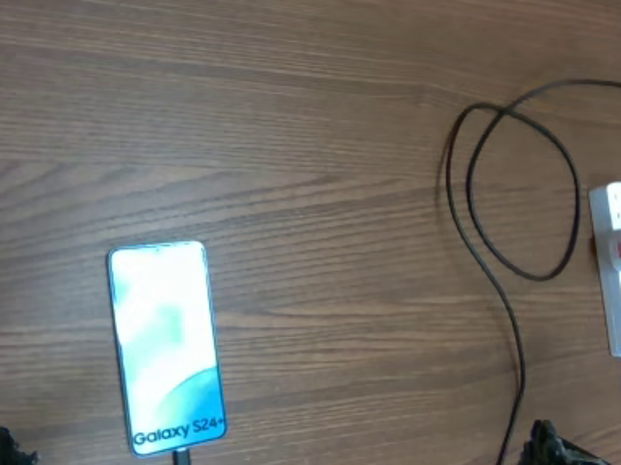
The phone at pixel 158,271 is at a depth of 41cm.
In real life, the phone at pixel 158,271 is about 16cm long.
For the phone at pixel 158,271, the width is 7cm.
